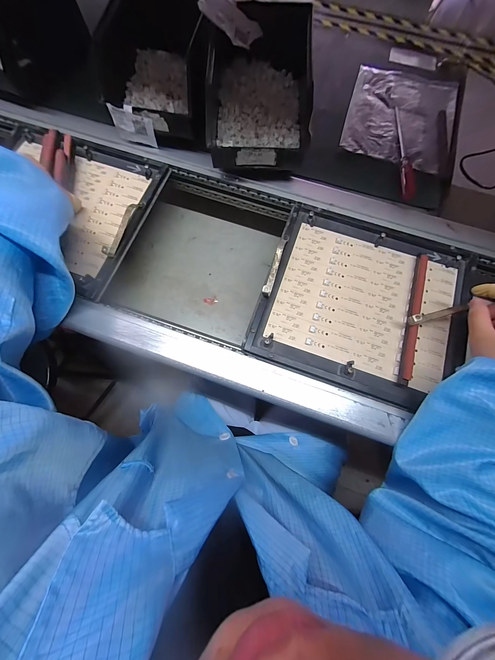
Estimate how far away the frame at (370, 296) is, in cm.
35.7
